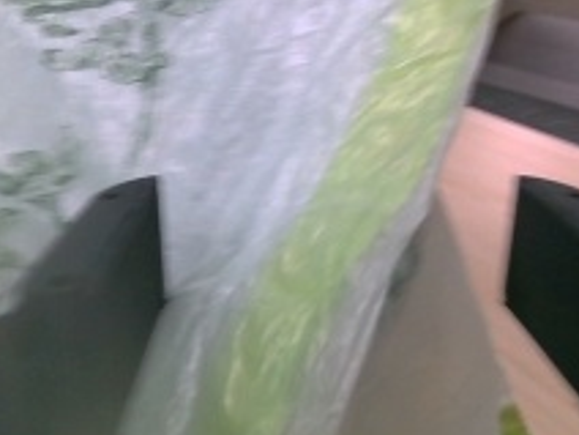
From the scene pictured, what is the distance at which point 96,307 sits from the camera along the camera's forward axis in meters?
0.076

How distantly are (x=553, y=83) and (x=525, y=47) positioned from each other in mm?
252

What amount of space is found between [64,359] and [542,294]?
0.070m

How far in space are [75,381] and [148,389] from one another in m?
0.019

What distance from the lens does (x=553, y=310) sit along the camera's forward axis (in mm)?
92

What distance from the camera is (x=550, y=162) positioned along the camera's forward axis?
51.9 cm

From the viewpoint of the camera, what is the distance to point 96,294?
0.248 ft

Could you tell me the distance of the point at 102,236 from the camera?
8.3 centimetres

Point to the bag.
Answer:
(116, 99)

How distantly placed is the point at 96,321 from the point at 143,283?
0.046 feet

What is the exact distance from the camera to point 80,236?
3.29 inches

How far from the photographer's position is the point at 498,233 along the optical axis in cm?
46.6

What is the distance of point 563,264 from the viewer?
0.088 m

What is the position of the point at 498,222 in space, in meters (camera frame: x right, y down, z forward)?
(0.167, 0.004, 0.477)

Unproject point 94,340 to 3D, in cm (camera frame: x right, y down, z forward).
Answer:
(-2.5, 1.6, 7.7)
